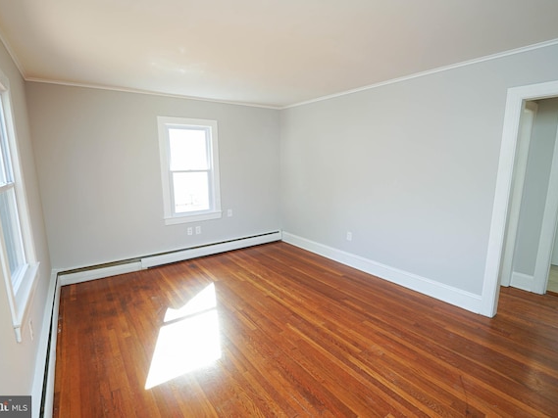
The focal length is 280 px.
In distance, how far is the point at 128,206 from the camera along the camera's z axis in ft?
12.5

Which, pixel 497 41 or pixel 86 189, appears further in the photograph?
pixel 86 189

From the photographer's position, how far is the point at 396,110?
3264 millimetres

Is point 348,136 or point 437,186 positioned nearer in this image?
point 437,186

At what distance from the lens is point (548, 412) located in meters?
1.73

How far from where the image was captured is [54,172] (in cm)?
331

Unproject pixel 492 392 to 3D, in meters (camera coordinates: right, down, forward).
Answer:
(1.44, 1.23, 1.88)

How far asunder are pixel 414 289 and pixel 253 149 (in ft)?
10.7

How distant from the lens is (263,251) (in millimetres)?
4780

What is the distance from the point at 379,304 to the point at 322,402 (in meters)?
1.46

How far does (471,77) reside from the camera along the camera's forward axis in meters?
2.64

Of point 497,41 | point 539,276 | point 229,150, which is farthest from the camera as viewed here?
point 229,150

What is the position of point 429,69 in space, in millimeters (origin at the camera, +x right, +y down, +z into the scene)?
(1526, -1427, 2839)

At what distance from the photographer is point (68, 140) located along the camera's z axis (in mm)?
3341

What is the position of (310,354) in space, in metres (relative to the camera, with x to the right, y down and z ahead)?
(0.25, 1.17, 2.24)

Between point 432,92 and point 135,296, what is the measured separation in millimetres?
3959

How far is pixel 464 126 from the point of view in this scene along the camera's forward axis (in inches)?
108

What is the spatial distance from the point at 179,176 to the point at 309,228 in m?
2.25

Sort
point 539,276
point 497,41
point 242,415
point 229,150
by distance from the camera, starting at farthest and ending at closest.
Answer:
point 229,150, point 539,276, point 497,41, point 242,415

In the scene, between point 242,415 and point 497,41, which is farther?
point 497,41

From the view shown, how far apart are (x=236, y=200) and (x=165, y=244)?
1.35 metres

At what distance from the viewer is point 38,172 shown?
3.21m

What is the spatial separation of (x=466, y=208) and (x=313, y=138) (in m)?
2.37
